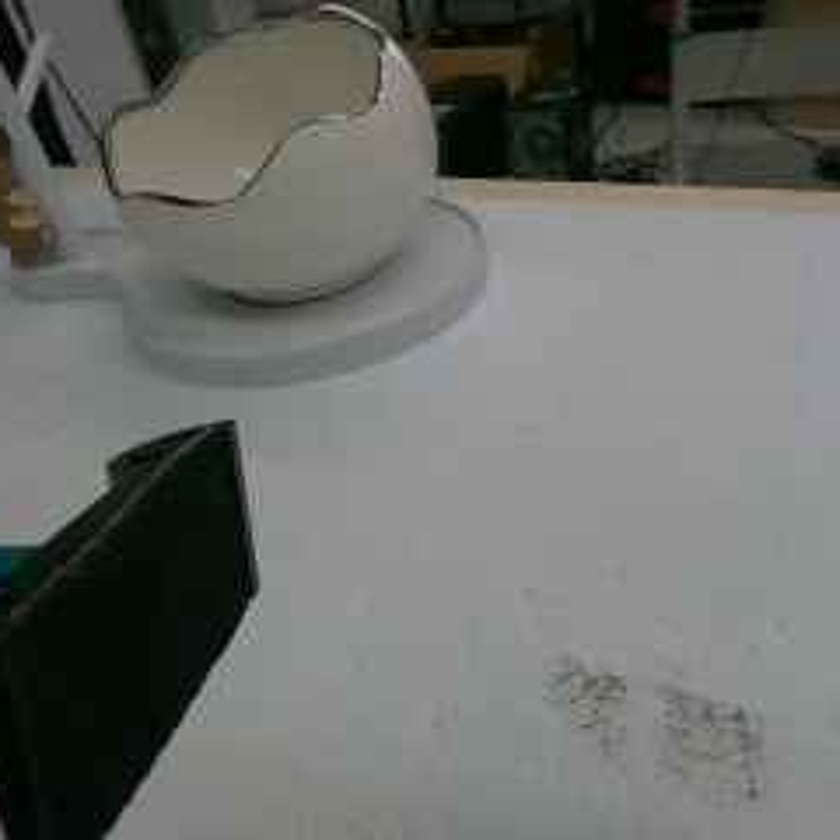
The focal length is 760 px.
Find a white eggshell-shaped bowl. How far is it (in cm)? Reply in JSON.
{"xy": [330, 183], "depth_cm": 27.7}
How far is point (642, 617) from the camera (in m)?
0.197
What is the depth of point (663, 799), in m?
0.160
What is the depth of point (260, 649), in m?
0.200
